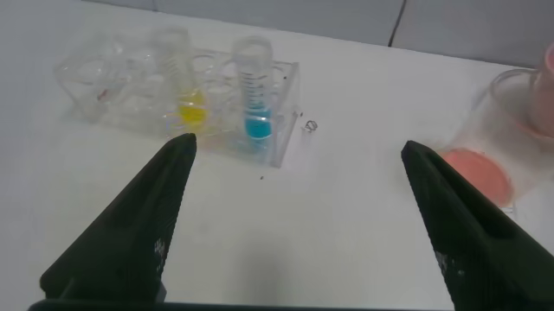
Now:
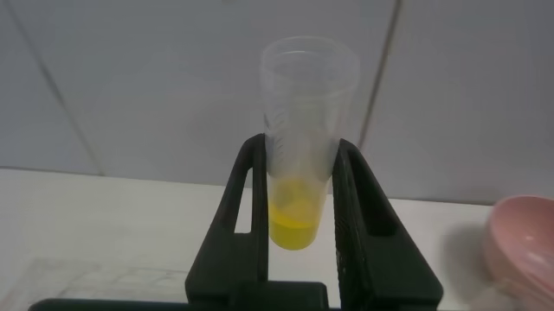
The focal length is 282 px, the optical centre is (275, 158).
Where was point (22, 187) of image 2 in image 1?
[83, 13]
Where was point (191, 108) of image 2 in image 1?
out of view
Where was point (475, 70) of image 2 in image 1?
out of view
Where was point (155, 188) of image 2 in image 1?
[197, 25]
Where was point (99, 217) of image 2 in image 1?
[147, 40]
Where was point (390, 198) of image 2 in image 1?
[430, 57]
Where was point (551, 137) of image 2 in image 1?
out of view
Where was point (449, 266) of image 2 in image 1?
[476, 115]
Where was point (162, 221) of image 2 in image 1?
[201, 49]
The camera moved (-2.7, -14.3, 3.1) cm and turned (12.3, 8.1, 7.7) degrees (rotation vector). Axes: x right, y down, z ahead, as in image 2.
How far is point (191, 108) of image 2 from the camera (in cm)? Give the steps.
Match in image 1: out of view, so can't triangulate
Depth ≈ 35.8 cm
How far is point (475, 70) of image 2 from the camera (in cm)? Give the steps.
Match in image 1: out of view, so can't triangulate
Depth ≈ 29.9 cm
